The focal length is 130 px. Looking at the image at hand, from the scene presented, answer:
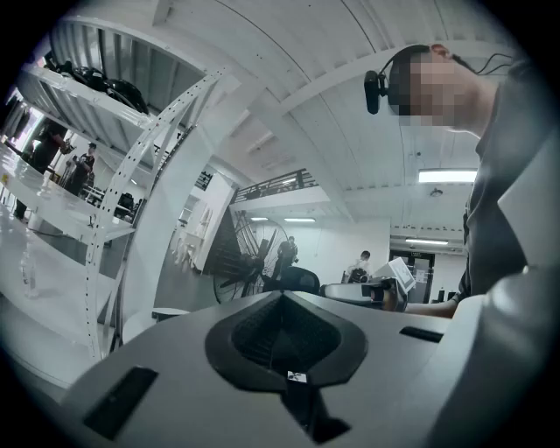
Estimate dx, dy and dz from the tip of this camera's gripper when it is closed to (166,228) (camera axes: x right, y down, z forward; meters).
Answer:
(-0.730, -0.026, 0.586)

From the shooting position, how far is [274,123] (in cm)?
143.7

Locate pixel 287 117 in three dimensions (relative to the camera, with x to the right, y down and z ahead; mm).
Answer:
(100, -1374, 1429)

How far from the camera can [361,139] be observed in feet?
4.693

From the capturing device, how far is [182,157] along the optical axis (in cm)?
72.2

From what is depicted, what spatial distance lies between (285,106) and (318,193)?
211.7 centimetres

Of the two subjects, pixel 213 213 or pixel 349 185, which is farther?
pixel 213 213

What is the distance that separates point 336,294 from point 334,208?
362.4 centimetres

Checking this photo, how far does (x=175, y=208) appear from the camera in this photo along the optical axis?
73.0 cm

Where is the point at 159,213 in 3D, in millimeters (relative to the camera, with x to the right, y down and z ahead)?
(-747, -71, 658)

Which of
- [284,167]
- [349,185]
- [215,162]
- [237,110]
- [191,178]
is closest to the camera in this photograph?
[191,178]

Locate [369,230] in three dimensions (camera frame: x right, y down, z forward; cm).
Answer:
(233.0, 15.8, 304.7)

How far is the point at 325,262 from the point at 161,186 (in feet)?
11.873

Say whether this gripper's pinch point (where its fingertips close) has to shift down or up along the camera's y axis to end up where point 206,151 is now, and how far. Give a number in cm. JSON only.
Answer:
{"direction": "up", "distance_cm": 59.3}

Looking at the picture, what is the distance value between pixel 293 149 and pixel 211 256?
2888mm

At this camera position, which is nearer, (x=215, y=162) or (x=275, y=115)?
(x=275, y=115)

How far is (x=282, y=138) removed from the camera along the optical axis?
1636 mm

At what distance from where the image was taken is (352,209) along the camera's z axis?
312.4 centimetres

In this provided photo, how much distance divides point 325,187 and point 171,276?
3705 millimetres

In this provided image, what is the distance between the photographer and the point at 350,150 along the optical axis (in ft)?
5.494

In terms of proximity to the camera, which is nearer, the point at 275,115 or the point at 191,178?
the point at 191,178

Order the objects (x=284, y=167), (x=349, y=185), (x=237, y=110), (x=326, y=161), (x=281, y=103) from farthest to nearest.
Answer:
1. (x=284, y=167)
2. (x=349, y=185)
3. (x=326, y=161)
4. (x=281, y=103)
5. (x=237, y=110)

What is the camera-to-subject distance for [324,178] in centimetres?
215.2

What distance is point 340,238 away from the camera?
3.425m

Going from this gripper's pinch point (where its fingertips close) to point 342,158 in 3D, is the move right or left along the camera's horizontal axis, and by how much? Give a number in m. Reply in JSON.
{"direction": "right", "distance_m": 1.005}

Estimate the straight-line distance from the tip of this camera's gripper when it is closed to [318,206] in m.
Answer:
3.464

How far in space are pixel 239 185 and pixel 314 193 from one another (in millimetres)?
3980
